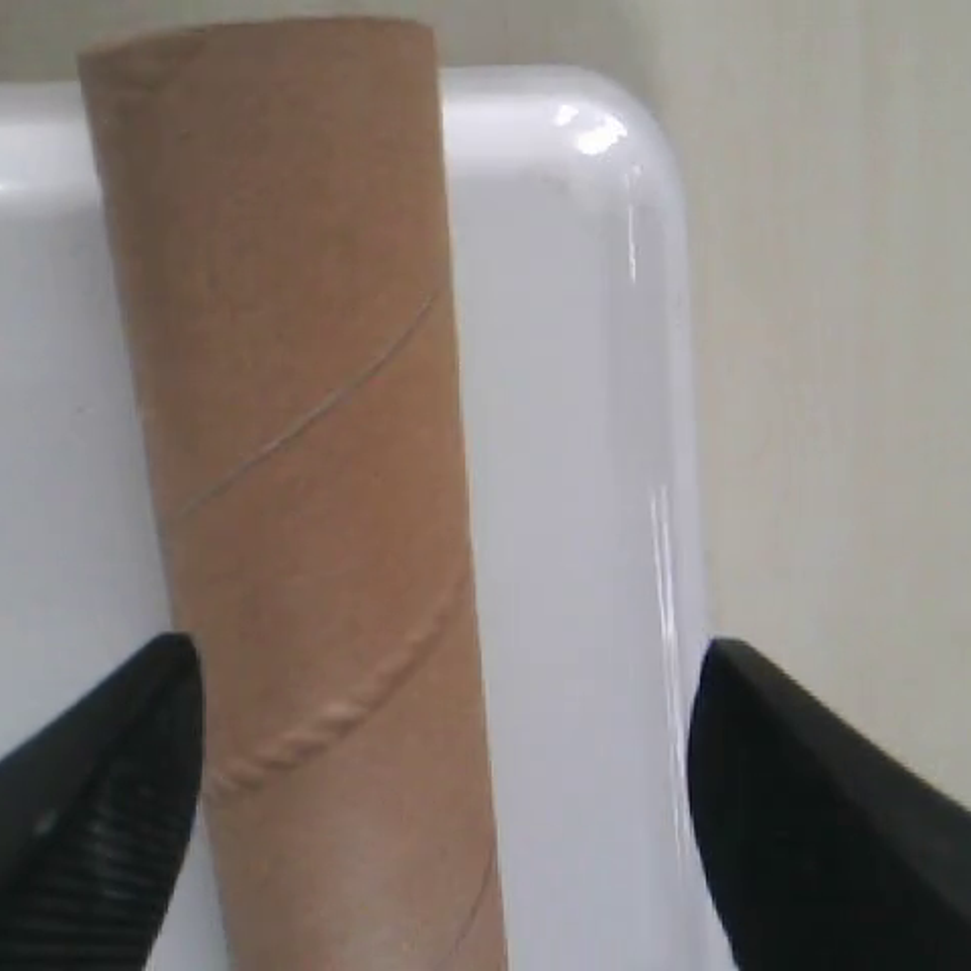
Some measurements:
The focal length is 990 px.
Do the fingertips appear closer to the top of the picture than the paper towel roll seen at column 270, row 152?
No.
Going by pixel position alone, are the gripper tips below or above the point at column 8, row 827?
Above.
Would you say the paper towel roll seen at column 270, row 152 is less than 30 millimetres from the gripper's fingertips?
No.
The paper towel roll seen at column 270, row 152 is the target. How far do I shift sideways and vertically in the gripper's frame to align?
22 millimetres to the left, 63 millimetres up.
